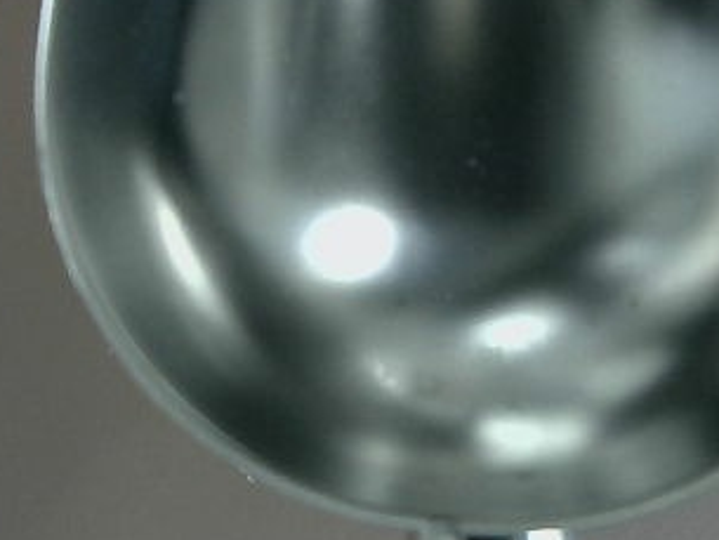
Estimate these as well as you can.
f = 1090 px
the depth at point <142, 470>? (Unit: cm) 32.3 cm.
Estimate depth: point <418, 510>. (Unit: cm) 11.0 cm.
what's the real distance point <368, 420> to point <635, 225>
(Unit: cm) 3.9 cm.
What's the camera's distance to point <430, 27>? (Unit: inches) 5.2 in.
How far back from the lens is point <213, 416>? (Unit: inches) 4.8 in.
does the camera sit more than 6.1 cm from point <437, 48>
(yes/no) Yes.
